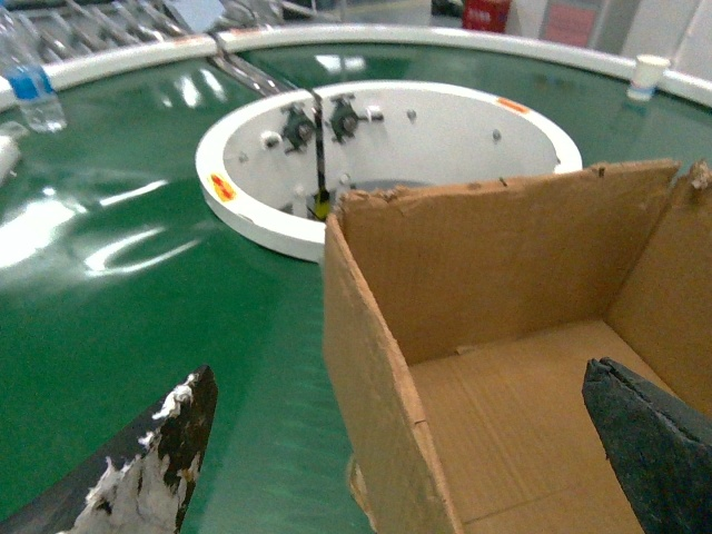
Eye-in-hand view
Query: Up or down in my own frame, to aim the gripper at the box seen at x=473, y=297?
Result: down
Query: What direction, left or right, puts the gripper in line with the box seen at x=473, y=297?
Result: right
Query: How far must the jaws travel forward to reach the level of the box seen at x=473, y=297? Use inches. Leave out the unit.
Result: 10.6
